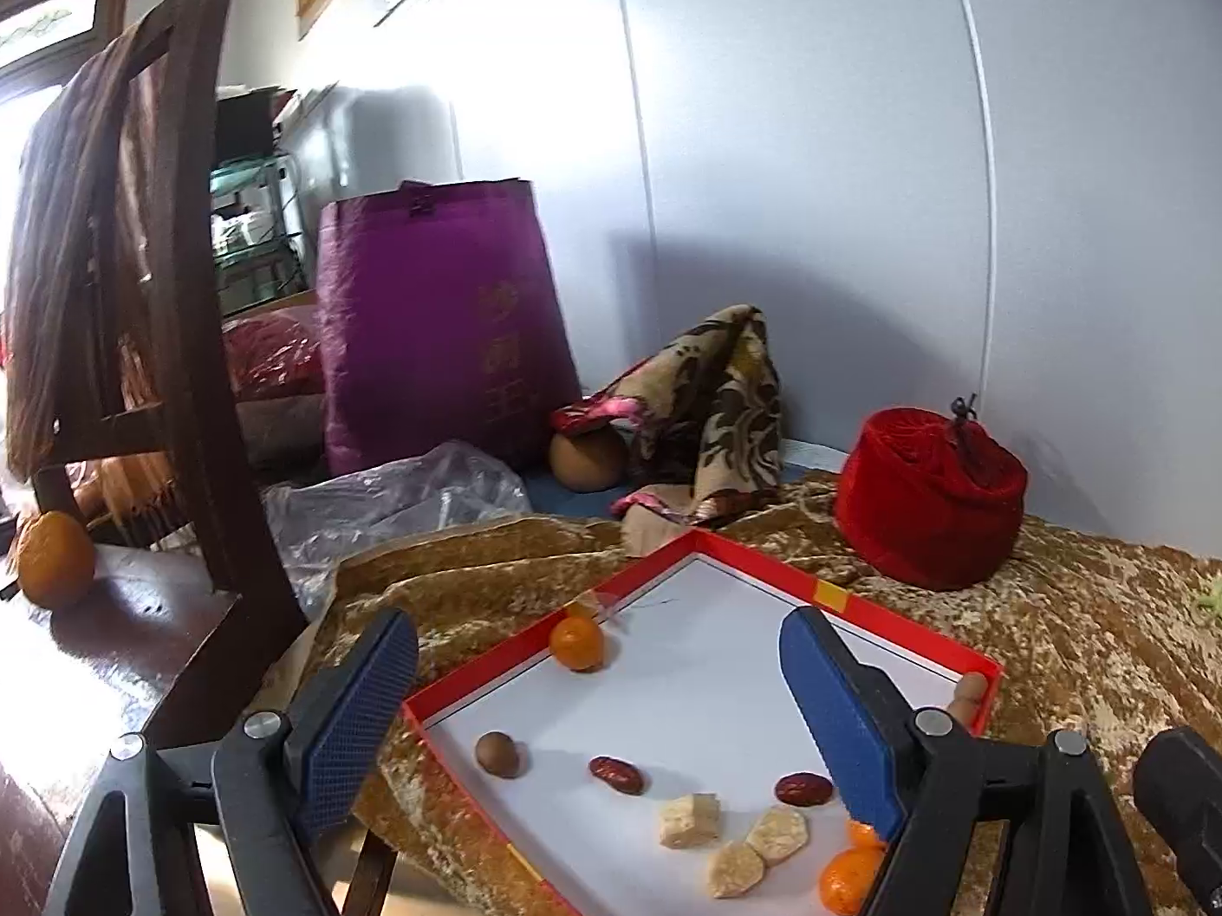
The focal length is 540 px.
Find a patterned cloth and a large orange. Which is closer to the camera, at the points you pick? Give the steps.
Patterned cloth: pixel (698, 406), depth ≈ 48.2 cm
Large orange: pixel (848, 879), depth ≈ 16.0 cm
Compare the depths: 16.0 < 48.2
Answer: large orange
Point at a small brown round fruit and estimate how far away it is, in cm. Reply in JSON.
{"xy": [496, 754], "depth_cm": 25.3}
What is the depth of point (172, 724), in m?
0.210
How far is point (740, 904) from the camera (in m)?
0.178
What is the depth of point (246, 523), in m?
0.312
